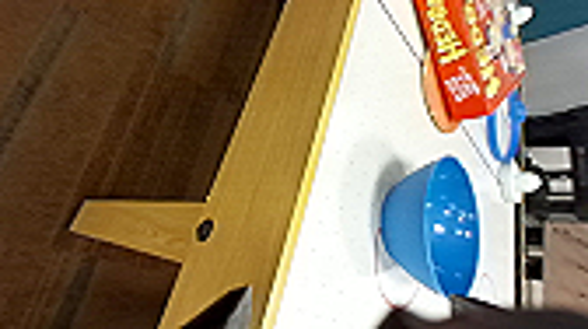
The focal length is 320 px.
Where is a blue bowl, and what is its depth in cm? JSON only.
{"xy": [414, 211], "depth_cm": 31.5}
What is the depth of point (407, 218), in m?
0.32
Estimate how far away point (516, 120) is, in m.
0.80
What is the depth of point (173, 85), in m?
1.01
